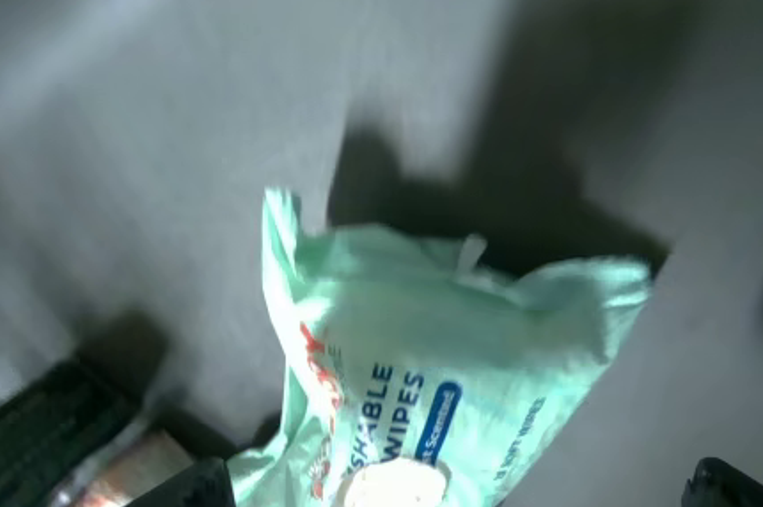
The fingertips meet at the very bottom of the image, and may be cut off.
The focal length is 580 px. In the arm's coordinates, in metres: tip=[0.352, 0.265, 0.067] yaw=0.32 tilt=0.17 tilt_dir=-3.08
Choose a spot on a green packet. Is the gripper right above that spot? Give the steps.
Green packet: pixel (419, 378)
Going straight down, the gripper lands at: (457, 451)
Gap right in the image ≈ -0.007 m
Gap up in the image ≈ 0.015 m
Image right, in the arm's axes = (cos(yaw), sin(yaw)) = (cos(0.32), sin(0.32)) = (0.949, 0.315)
Image up, in the arm's axes = (-sin(yaw), cos(yaw)) = (-0.315, 0.949)
Move = gap right · image right + gap up · image up = -0.007 · (0.949, 0.315) + 0.015 · (-0.315, 0.949) = (-0.011, 0.012) m
New position = tip + move = (0.352, 0.265) + (-0.011, 0.012) = (0.341, 0.277) m
Distance to move = √((-0.011)² + 0.012²) = 0.016 m
Lined up (within 0.02 m)? 0.016 < 0.02, so yes
